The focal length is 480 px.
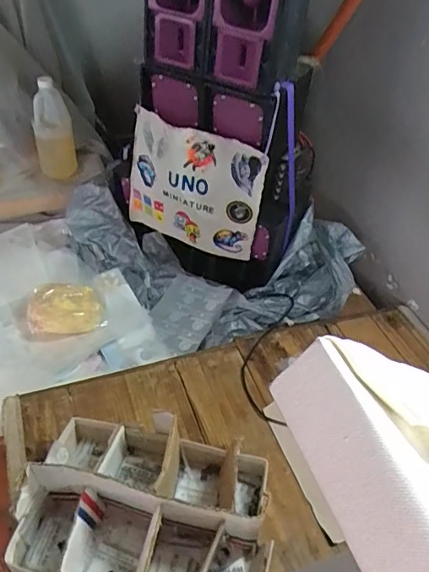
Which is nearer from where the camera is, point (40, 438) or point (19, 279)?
point (40, 438)

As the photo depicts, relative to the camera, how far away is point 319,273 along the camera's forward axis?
1.069 metres

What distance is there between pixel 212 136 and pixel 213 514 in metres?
0.606

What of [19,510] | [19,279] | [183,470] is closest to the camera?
[19,510]

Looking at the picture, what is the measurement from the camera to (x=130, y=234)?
1.105 meters

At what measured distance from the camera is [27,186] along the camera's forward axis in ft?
3.702

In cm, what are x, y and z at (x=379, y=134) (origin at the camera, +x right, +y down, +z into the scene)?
(39.2, -36.0, 114.9)

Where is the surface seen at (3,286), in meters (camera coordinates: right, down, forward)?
(-0.458, 0.001, 1.058)

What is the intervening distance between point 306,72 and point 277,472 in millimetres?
707

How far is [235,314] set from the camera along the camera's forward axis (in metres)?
0.957

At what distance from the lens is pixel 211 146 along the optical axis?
0.871 m

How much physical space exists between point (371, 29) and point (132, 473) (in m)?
0.975

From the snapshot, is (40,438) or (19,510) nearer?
(19,510)

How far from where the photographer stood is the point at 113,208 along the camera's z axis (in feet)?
3.587

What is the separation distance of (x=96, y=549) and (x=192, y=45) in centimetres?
76.0

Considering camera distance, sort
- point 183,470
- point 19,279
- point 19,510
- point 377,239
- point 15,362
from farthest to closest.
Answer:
point 377,239 > point 19,279 > point 15,362 > point 183,470 > point 19,510

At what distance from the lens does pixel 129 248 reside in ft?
3.650

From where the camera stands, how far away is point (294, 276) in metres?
1.061

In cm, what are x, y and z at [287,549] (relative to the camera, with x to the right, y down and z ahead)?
(9.8, 35.5, 64.8)

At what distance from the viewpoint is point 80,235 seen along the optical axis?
1.089 meters

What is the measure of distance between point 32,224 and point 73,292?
0.960 ft

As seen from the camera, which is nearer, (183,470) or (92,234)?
(183,470)

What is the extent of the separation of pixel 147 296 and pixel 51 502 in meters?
0.494
